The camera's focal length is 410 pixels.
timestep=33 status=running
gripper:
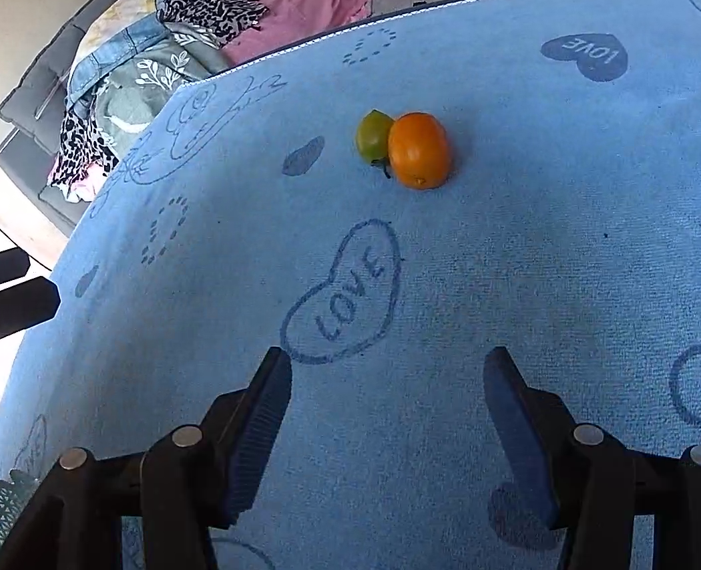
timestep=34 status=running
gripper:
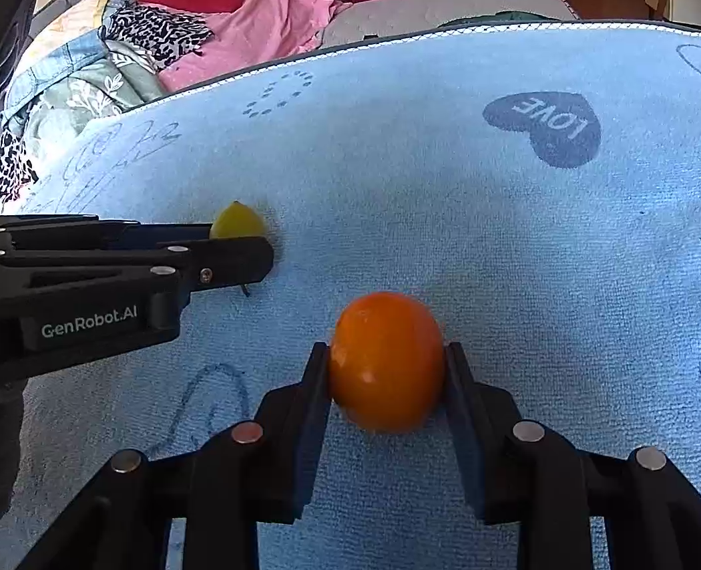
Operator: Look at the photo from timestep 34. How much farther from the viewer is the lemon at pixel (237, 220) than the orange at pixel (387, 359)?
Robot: About 6.3 cm.
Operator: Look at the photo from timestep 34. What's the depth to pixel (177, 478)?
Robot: It's about 7.2 cm away.
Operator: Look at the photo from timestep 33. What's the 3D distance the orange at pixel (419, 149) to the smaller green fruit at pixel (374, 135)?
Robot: My estimate is 3.9 cm.
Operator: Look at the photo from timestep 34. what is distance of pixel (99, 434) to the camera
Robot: That's 15.4 cm.
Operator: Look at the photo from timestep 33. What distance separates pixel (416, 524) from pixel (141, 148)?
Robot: I'd say 49.0 cm.
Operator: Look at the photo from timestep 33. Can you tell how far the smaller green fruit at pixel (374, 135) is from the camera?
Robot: I'd estimate 22.2 cm.
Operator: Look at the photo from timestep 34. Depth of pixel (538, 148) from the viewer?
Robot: Estimated at 17.4 cm.
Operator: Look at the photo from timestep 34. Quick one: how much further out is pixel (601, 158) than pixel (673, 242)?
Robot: By about 3.5 cm.
